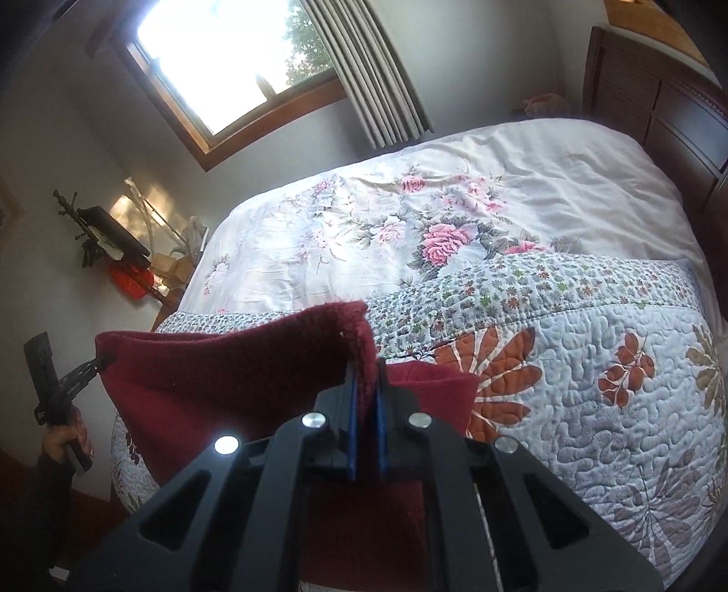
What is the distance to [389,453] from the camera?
0.066 m

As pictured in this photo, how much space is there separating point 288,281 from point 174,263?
2.252 m

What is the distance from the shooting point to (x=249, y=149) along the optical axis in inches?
67.97

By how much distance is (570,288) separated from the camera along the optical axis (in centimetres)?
27.5

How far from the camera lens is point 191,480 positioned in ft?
0.154

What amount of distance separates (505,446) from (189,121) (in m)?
2.559

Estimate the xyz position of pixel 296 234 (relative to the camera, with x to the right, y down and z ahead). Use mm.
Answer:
(-258, -240, 1001)

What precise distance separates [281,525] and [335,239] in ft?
2.831

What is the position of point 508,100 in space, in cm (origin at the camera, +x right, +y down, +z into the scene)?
(84.8, -117.9, 118.6)

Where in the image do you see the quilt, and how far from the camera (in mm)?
[592,401], 214 mm

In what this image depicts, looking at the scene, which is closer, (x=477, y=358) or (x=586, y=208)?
(x=477, y=358)

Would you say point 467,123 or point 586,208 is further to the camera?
point 467,123

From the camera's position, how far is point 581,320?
251 mm

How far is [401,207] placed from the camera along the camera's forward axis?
0.825m

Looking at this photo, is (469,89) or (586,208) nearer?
(586,208)

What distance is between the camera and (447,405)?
0.814 feet

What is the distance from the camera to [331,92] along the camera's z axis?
135.9 cm

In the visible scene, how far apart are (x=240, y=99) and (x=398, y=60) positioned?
1.223m
